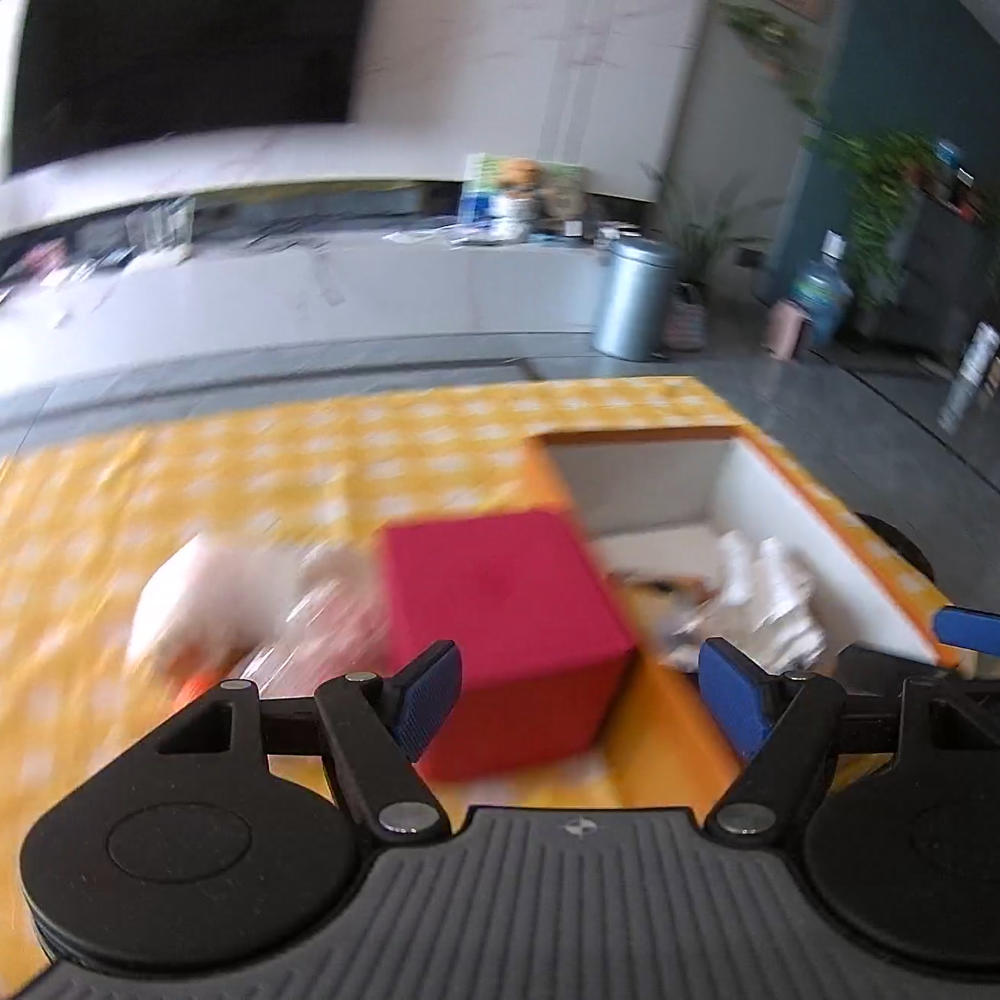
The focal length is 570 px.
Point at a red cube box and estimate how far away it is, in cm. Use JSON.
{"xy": [501, 616], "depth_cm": 27.3}
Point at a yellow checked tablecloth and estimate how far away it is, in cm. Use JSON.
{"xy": [193, 493], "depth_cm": 44.1}
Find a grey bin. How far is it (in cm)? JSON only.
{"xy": [635, 297], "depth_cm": 176.0}
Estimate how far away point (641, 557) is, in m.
0.501
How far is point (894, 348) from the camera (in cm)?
288.7
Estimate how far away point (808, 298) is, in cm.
239.8
